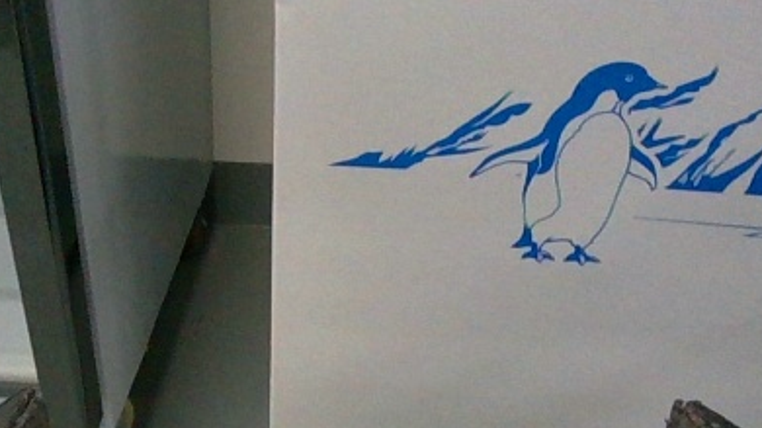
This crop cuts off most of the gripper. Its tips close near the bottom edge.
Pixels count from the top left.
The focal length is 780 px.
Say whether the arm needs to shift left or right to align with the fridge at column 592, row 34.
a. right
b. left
a

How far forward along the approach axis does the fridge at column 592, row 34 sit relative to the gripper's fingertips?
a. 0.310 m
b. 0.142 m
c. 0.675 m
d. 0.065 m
a

